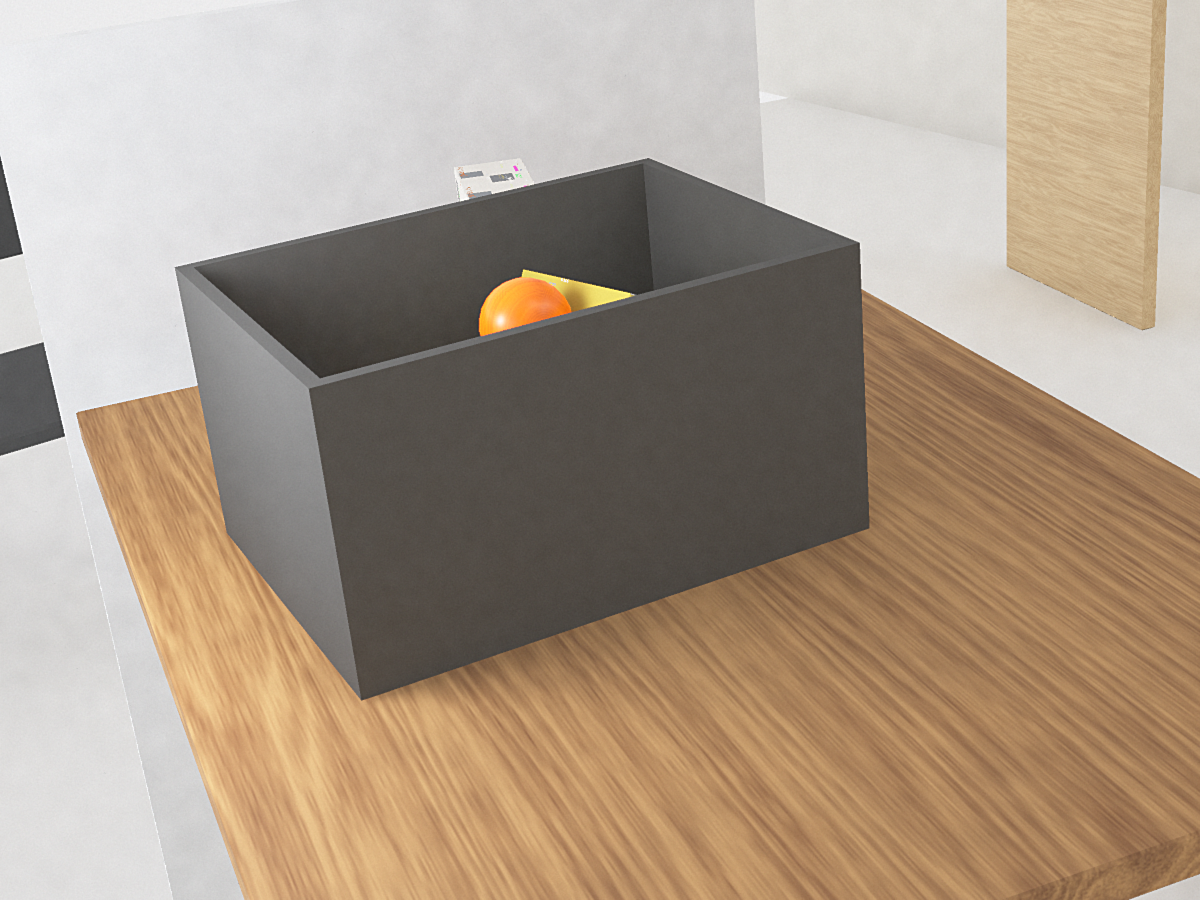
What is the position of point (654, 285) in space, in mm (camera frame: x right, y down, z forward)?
(46, -138, 1523)

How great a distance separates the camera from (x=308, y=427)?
1.117 m

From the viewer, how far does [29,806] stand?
9.191ft

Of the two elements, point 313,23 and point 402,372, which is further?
point 313,23

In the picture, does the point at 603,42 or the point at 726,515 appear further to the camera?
the point at 603,42

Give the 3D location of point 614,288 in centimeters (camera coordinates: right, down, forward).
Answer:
(1.2, -13.4, 150.8)

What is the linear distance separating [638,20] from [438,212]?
551 millimetres

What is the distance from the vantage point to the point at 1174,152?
505.4 centimetres

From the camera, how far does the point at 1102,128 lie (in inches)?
161.92

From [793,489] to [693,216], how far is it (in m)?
0.260

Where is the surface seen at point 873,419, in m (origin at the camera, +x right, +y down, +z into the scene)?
(0.228, -0.025, 1.515)

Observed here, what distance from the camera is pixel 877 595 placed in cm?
124.6

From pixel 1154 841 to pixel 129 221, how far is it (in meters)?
1.160

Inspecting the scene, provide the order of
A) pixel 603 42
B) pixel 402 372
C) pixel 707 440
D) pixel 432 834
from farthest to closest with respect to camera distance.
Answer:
pixel 603 42
pixel 707 440
pixel 402 372
pixel 432 834

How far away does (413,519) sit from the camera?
1.156 meters

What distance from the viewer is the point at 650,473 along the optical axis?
1.230m

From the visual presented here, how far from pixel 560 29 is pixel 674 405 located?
74.3 cm

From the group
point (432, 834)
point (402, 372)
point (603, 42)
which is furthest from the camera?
point (603, 42)

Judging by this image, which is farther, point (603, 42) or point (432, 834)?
point (603, 42)

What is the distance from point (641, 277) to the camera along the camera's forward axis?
1517mm

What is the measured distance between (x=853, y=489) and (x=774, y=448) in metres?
0.083

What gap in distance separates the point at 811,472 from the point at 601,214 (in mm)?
315

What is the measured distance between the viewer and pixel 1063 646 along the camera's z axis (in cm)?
116.5
